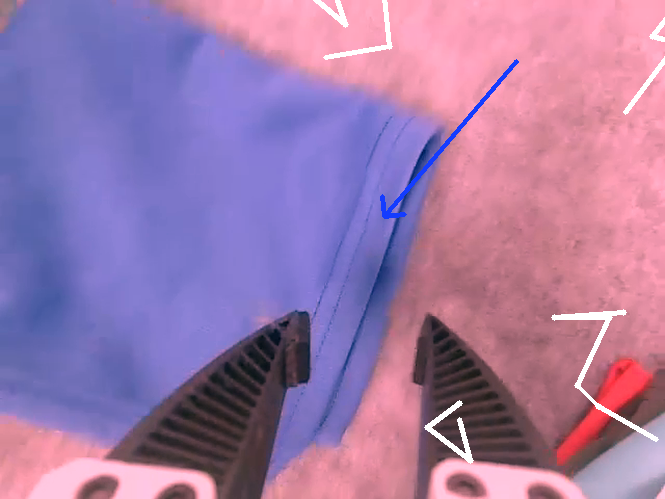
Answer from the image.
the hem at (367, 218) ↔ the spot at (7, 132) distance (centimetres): 15
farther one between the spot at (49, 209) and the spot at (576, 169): spot at (576, 169)
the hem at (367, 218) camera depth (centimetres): 21
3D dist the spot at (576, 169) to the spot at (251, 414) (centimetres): 20
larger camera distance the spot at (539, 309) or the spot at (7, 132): spot at (539, 309)
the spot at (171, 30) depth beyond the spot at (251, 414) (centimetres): 10
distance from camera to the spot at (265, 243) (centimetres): 20
